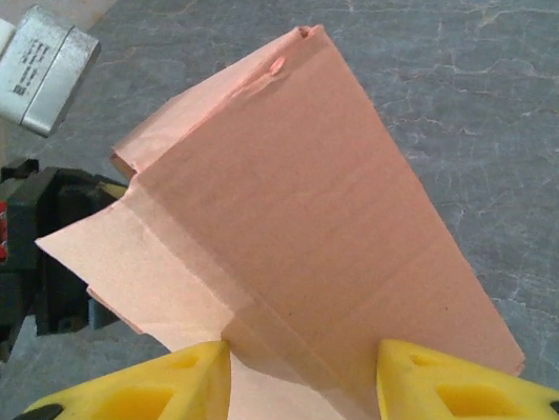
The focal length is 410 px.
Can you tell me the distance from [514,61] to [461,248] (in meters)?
0.172

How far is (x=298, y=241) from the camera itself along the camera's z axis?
0.081m

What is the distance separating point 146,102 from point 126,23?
0.178 meters

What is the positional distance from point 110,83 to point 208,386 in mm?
517

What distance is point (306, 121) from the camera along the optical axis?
7.9 cm

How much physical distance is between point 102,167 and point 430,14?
368 millimetres

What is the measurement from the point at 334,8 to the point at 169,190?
1.400ft

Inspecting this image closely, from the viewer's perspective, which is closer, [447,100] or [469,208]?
[469,208]

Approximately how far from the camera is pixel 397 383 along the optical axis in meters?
0.076

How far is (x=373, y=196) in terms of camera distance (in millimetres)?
87

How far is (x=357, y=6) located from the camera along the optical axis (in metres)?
0.422

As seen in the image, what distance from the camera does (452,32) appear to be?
0.363 metres

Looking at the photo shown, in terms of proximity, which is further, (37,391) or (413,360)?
(37,391)

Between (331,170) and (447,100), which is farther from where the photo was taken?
(447,100)

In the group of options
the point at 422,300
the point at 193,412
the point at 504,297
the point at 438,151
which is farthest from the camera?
the point at 438,151

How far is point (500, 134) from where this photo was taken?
0.301m

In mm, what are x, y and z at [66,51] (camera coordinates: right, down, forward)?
(-77, -58, 151)

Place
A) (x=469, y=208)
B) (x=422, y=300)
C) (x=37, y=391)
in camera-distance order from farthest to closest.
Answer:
1. (x=37, y=391)
2. (x=469, y=208)
3. (x=422, y=300)

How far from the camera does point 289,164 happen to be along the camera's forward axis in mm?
79

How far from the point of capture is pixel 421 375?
7.2 centimetres

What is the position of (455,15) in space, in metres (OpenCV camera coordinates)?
(0.165, -0.182, 0.370)

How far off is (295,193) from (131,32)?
56.8cm

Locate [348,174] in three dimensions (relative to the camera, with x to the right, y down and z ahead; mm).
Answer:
(14, -7, 84)
